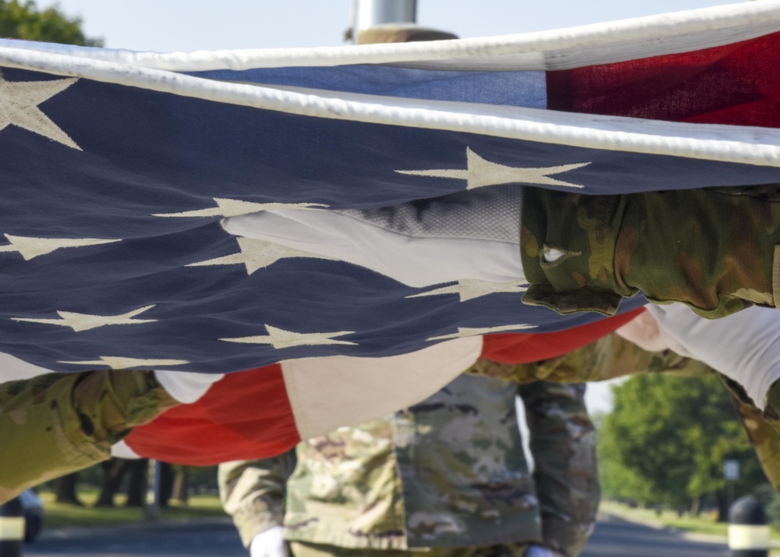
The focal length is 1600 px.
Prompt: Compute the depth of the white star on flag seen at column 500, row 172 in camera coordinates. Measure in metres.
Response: 1.080

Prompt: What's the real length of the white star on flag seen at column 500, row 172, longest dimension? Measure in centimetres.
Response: 13.0

